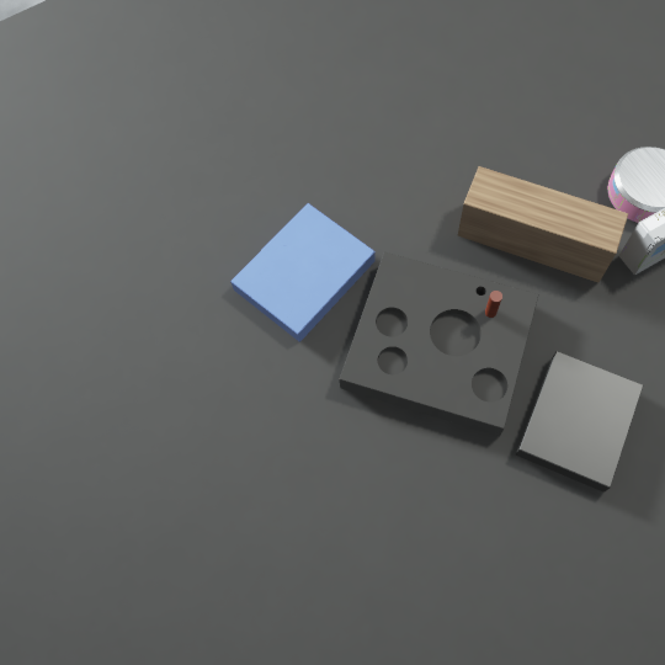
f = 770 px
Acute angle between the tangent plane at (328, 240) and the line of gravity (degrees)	90
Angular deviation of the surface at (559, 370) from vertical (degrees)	90
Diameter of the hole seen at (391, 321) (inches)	1.3
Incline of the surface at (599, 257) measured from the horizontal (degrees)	90
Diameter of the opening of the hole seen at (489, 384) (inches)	1.4
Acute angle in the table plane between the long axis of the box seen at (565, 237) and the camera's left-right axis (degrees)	23
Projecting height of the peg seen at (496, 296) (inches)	1.5
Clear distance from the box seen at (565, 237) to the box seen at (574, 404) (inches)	4.0
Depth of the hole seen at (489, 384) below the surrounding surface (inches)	0.4
